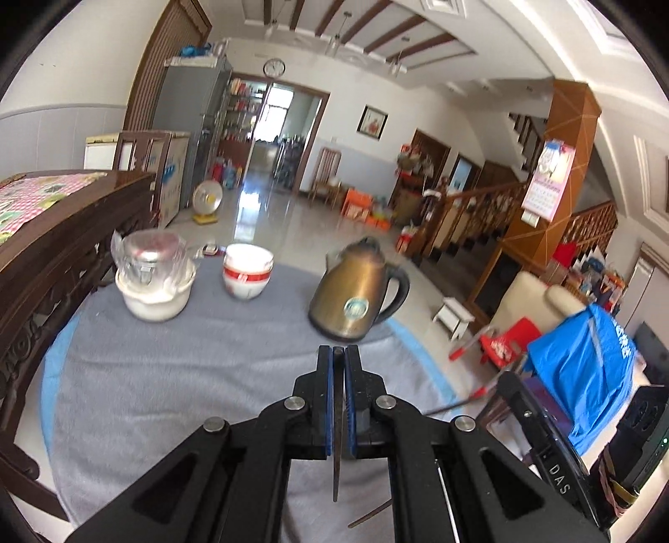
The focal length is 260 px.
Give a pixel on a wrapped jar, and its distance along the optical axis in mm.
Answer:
[155, 284], 387 mm

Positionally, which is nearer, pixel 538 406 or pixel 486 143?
pixel 538 406

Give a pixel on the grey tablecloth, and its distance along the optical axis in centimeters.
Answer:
(167,376), 35.1 centimeters

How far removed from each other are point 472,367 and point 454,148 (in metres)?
4.855

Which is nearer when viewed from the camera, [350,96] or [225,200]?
[225,200]

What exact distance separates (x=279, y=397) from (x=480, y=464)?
1.339 feet

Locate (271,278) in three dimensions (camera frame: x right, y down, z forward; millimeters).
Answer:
(-178, -24, 723)

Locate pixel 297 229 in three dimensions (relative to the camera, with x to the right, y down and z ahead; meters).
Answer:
(-0.428, -0.687, 2.999)

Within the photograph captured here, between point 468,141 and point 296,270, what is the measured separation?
573.4 cm

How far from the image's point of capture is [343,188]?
14.302 feet

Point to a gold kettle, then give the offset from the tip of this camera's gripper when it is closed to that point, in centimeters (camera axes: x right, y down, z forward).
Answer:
(356, 293), offset (4.7, -2.2, 40.6)

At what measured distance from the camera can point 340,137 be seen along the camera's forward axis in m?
4.064

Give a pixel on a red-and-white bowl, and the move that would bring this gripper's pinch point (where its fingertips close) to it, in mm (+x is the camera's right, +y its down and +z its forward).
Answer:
[247,272], offset (-189, -67, 410)

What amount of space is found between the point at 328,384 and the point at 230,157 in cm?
456.8

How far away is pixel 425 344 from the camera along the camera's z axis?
1.747 meters

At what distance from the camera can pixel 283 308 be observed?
62.6 centimetres

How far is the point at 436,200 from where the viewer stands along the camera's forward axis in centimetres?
295.8

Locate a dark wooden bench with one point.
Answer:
[50,251]

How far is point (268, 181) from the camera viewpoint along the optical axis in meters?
4.478

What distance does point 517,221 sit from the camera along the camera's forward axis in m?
1.761

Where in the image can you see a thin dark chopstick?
(337, 460)

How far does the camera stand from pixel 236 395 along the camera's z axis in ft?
1.238

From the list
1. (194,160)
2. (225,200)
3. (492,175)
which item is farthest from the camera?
(492,175)
